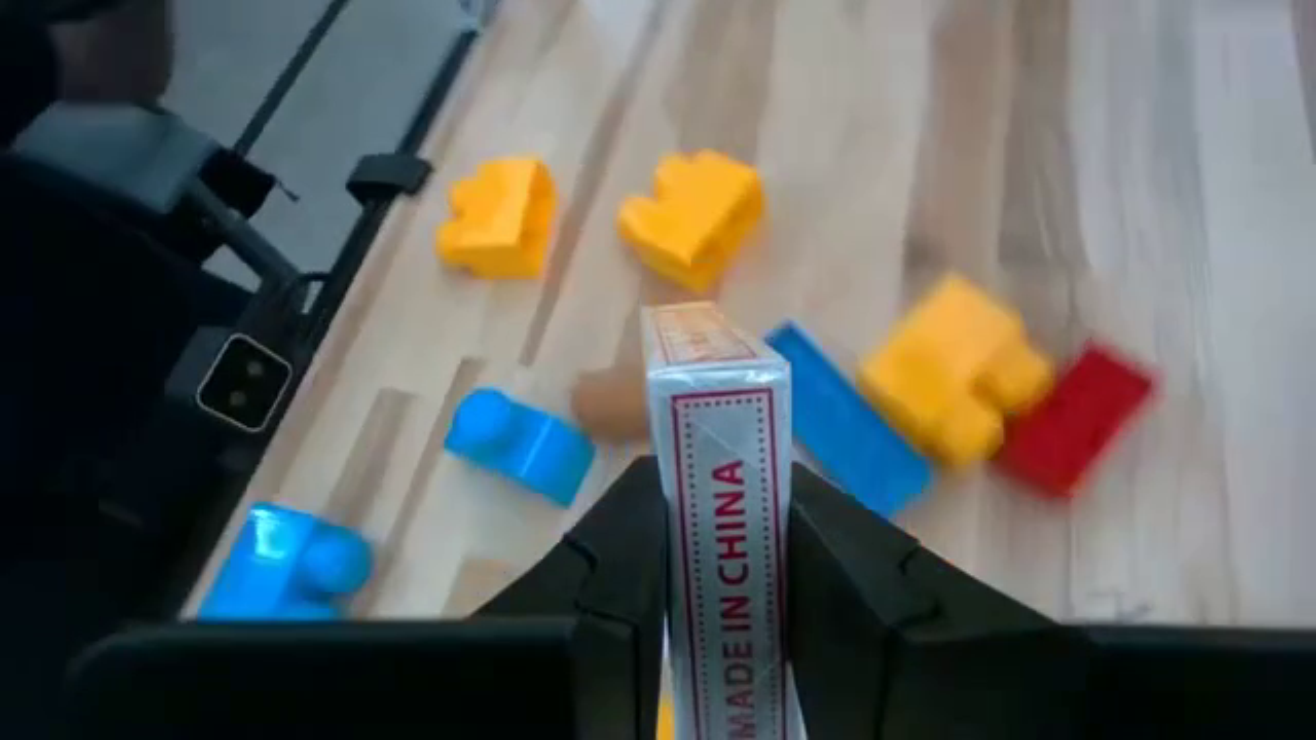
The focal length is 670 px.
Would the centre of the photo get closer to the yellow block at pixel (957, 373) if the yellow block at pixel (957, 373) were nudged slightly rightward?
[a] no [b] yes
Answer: a
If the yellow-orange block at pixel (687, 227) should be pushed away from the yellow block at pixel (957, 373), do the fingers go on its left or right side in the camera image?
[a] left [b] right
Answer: b
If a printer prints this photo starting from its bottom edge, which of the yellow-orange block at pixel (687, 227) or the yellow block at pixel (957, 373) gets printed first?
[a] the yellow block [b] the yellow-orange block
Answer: a
